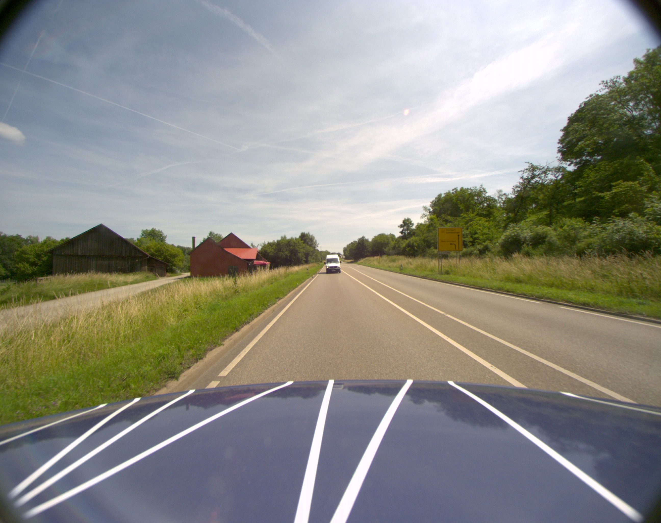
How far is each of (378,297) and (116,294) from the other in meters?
21.0

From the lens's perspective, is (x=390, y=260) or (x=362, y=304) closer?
(x=362, y=304)

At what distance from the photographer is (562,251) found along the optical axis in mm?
20647

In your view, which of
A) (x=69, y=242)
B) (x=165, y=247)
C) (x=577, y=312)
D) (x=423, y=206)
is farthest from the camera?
(x=423, y=206)

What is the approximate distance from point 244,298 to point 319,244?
5790 centimetres

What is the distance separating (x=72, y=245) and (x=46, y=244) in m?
5.95

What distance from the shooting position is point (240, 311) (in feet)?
22.1

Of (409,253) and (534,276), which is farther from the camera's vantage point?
(409,253)

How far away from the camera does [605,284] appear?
8.96 meters

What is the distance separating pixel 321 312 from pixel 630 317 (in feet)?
25.7

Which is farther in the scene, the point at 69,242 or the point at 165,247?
the point at 165,247

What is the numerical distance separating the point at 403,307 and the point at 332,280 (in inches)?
481

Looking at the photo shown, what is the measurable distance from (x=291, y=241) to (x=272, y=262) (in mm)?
8385

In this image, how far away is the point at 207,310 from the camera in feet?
25.2

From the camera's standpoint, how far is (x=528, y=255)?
2265cm

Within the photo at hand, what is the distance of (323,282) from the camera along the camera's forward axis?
19063 mm

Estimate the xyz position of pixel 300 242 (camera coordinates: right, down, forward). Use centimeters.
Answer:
(-775, -535, 5703)

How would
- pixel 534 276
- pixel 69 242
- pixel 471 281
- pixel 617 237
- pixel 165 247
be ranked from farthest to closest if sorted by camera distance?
pixel 165 247
pixel 69 242
pixel 617 237
pixel 471 281
pixel 534 276

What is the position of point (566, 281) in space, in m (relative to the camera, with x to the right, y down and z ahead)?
(9.34, 0.69, 9.26)

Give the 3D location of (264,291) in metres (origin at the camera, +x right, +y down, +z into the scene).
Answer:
(-3.53, 1.40, 12.10)

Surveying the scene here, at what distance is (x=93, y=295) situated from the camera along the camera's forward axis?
18155mm

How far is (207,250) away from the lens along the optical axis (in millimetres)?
38200

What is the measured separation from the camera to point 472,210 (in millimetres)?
47689
